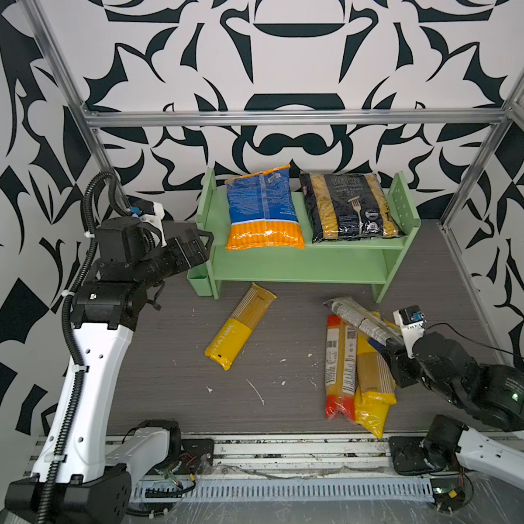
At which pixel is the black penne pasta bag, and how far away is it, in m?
(350, 206), 0.801 m
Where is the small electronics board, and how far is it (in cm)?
(448, 494), 71.0 cm
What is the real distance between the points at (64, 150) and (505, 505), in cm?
133.4
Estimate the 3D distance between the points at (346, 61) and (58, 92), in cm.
76.3
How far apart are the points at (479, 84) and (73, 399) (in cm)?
113.5
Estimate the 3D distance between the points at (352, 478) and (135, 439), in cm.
47.0
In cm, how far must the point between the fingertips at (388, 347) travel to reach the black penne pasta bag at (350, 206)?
33.6
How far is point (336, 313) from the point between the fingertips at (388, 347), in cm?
16.5
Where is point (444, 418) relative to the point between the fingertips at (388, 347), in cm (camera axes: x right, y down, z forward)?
10.4, 13.7, -3.5
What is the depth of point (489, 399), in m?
0.466
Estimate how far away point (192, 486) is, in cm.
70.6
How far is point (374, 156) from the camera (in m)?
1.083
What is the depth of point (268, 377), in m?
0.874
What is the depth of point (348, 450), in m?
0.762
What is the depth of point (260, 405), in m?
0.833
